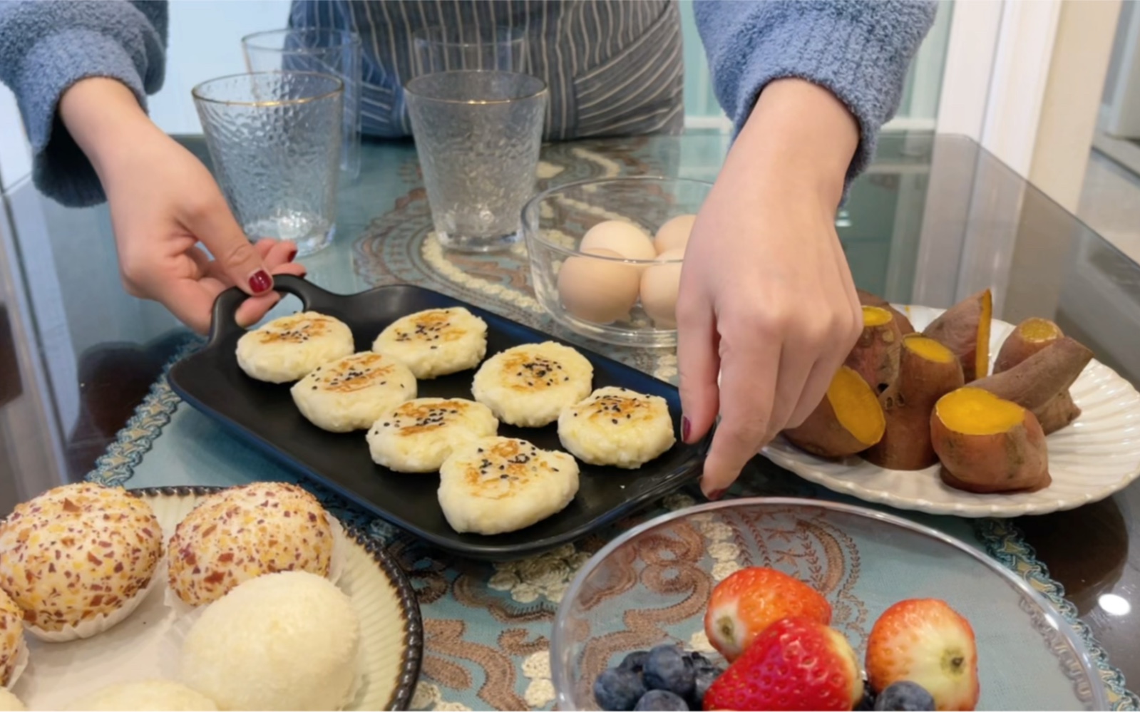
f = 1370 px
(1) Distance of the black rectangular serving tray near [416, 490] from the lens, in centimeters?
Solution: 62.2 centimeters.
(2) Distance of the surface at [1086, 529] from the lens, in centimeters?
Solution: 60.7 centimeters.
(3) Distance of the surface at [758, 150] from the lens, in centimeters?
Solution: 57.8 centimeters.
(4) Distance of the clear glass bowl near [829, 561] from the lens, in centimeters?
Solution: 55.4 centimeters.
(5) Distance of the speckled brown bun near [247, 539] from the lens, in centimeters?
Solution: 53.7 centimeters.
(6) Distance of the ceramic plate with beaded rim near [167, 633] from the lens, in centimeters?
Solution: 54.5 centimeters.
